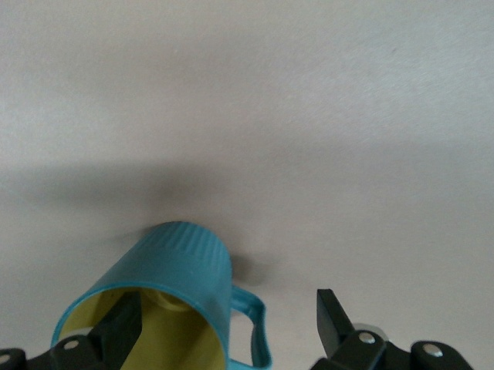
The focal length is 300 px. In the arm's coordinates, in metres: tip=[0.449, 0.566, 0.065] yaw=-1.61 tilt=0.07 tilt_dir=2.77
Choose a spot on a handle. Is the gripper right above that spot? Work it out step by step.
Handle: at (258, 324)
Where the gripper would land: (229, 294)
Offset right in the picture: about 0.016 m
Offset up in the picture: about -0.043 m
Picture right, in the arm's axes = (cos(yaw), sin(yaw)) = (cos(-1.61), sin(-1.61)) = (-0.039, -0.999)
Picture up, in the arm's axes = (-sin(yaw), cos(yaw)) = (0.999, -0.039)
Move = offset right * picture right + offset up * picture up = 0.016 * (-0.039, -0.999) + (-0.043) * (0.999, -0.039) = (-0.044, -0.014) m
New position = tip + move = (0.449, 0.566) + (-0.044, -0.014) = (0.405, 0.552) m
Distance to move = sqrt((-0.044)^2 + (-0.014)^2) = 0.046 m
Lined up (within 0.02 m)? 0.046 >= 0.02, so no
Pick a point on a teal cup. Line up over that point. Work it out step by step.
Teal cup: at (182, 270)
Where the gripper would land: (229, 294)
Offset right in the picture: about -0.025 m
Offset up in the picture: about 0.016 m
Picture right, in the arm's axes = (cos(yaw), sin(yaw)) = (cos(-1.61), sin(-1.61)) = (-0.039, -0.999)
Picture up, in the arm's axes = (-sin(yaw), cos(yaw)) = (0.999, -0.039)
Move = offset right * picture right + offset up * picture up = -0.025 * (-0.039, -0.999) + 0.016 * (0.999, -0.039) = (0.017, 0.024) m
New position = tip + move = (0.449, 0.566) + (0.017, 0.024) = (0.466, 0.590) m
Distance to move = sqrt(0.017^2 + 0.024^2) = 0.029 m
Lined up already (within 0.02 m)? 0.029 >= 0.02, so no
